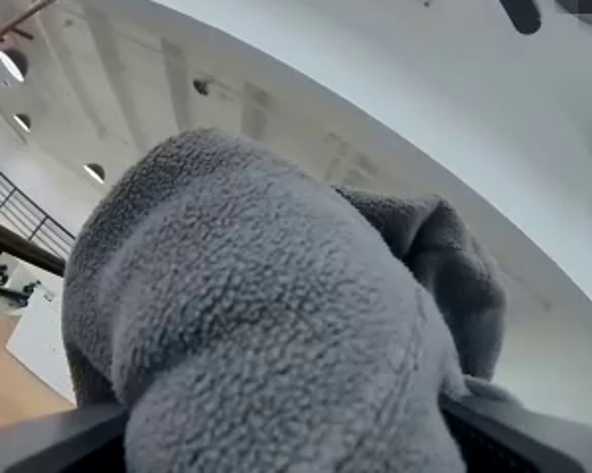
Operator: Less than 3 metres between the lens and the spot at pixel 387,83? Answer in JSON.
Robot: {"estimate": true}
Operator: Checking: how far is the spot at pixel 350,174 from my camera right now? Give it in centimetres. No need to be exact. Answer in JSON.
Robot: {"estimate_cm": 357}
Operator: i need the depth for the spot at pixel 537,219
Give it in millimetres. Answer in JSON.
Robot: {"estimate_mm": 1159}
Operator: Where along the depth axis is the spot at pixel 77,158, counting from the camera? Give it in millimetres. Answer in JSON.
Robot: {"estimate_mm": 6064}
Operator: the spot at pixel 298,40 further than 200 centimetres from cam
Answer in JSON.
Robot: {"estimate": false}
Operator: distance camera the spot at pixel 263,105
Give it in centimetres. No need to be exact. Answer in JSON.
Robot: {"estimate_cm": 339}
